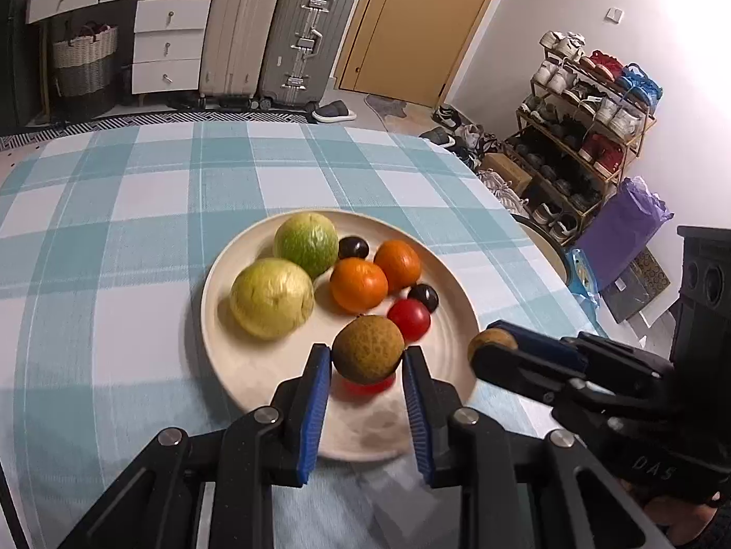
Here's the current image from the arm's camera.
To fit around the brown longan, the fingers should spread 30 mm.
Measured in 3D, the distance from the shoe rack @ (578,120) to the door @ (427,21) is 1387 mm.
Measured from the camera, the closer of the shoe rack and the table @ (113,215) is the table.
Of the cream plate and the red tomato, the lower depth value goes to the cream plate.
Between the door and the brown longan, the one that lies farther from the camera is the door.
